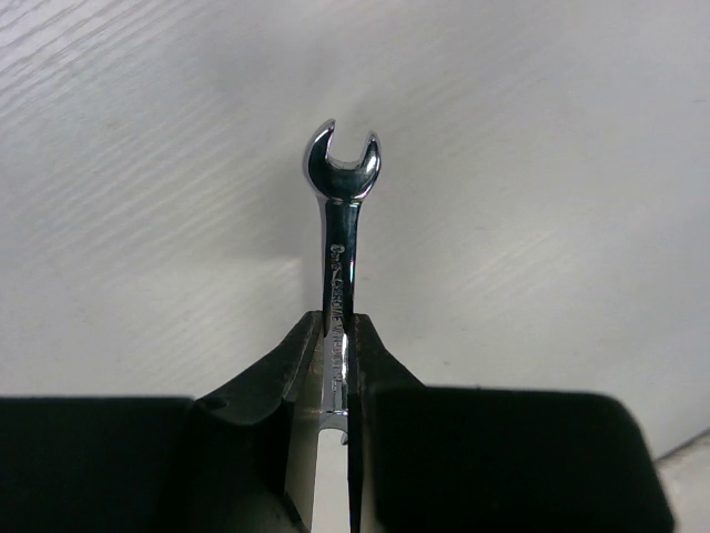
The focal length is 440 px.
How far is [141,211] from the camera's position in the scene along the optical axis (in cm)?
14.3

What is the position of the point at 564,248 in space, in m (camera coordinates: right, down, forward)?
(0.095, -0.011, 0.192)

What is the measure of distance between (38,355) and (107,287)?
0.040m

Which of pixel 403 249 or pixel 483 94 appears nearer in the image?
pixel 483 94

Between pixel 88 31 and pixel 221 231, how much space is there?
68mm

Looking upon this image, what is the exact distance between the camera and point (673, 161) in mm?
183

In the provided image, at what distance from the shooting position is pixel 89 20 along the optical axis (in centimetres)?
11.6

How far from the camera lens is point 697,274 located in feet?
0.724

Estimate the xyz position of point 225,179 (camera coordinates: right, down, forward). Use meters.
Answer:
(-0.042, -0.031, 0.145)

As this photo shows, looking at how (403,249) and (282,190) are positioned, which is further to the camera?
(403,249)

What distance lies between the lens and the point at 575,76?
15.5 centimetres

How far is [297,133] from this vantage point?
14.3 cm

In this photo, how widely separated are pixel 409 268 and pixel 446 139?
0.052m

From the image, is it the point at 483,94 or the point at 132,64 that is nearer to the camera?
the point at 132,64

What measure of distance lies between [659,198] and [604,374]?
0.105 m

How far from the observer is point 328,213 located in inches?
4.57

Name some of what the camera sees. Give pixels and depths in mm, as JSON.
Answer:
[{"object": "wrench", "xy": [345, 222], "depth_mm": 119}]

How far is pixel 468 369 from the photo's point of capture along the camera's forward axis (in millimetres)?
215
